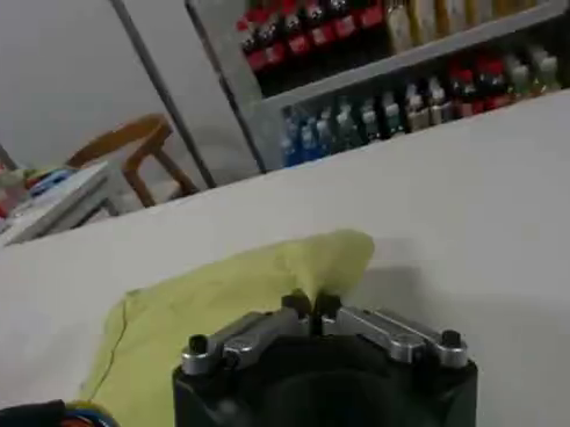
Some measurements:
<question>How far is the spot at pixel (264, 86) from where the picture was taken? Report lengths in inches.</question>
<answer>around 50.1 inches</answer>
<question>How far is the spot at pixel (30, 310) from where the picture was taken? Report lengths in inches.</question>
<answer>around 19.4 inches</answer>
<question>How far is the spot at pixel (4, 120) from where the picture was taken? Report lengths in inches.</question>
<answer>around 90.2 inches</answer>
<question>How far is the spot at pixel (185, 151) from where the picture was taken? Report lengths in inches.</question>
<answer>around 83.3 inches</answer>
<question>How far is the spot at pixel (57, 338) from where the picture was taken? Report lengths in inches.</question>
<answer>around 16.1 inches</answer>
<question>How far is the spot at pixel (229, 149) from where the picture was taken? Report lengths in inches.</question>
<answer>around 80.9 inches</answer>
